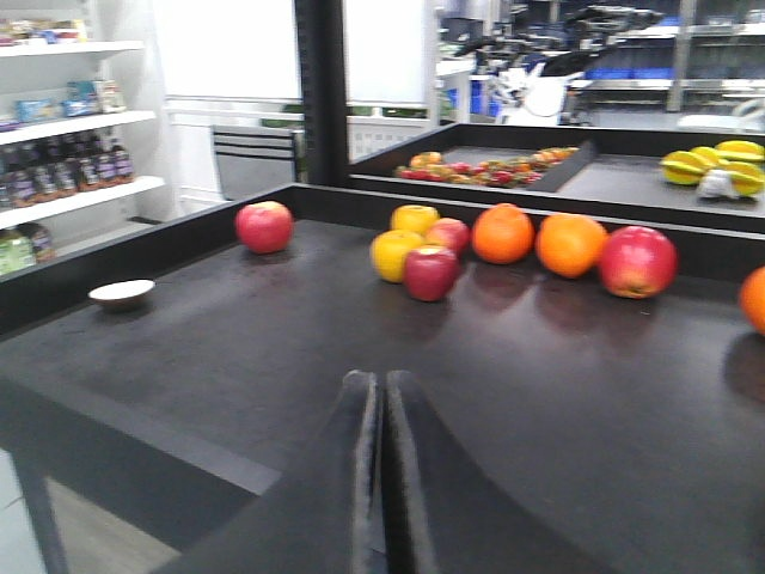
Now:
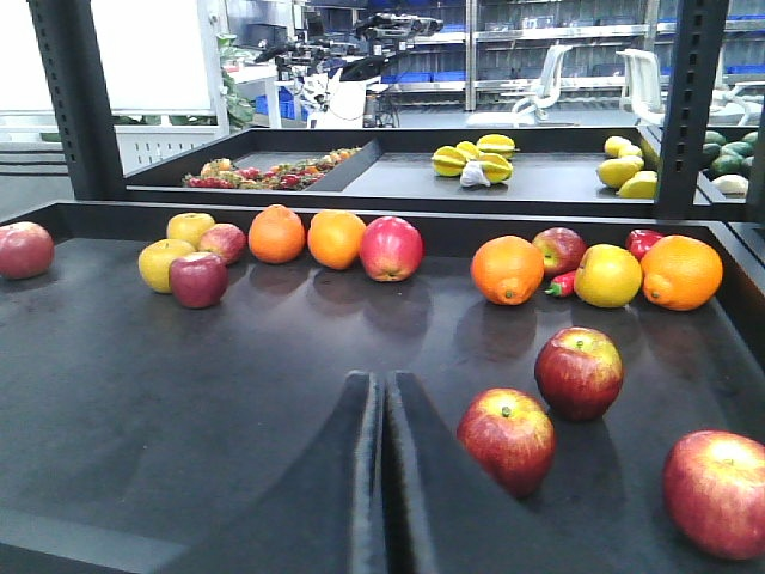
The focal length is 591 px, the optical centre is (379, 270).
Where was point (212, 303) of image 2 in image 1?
[440, 298]
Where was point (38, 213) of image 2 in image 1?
[278, 194]
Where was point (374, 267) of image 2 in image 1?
[616, 280]
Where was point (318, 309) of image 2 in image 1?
[552, 318]
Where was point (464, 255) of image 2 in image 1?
[719, 277]
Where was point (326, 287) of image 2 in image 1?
[556, 295]
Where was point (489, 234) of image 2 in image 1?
[760, 257]
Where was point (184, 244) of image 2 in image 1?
[415, 236]
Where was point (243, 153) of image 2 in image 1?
[448, 147]
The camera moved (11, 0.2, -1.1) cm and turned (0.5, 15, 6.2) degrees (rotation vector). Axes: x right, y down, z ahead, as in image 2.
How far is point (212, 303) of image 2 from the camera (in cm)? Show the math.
Match in image 1: (440, 298)
Lens distortion: small
Without the rotation = (440, 298) rotated by (-0.5, -15, -6.2) degrees = (288, 305)
Disparity in x = 288 - 212 = 76 px
Pixels from centre = 288 - 379 = -91 px
Depth = (focal length * move right - pixels from centre * move ahead) / disparity = (591 * 11 - (-91) * (-1.1)) / 76 = (6501 - 100.1) / 76 = 6400.9 / 76 = 84.2 cm
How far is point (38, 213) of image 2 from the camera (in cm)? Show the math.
Match in image 1: (278, 194)
Lens distortion: small
Without the rotation = (278, 194) rotated by (-0.5, -15, -6.2) degrees = (99, 214)
Disparity in x = 99 - 38 = 61 px
Pixels from centre = 99 - 379 = -280 px
Depth = (focal length * move right - pixels from centre * move ahead) / disparity = (591 * 11 - (-280) * (-1.1)) / 61 = (6501 - 308) / 61 = 6193 / 61 = 101.5 cm
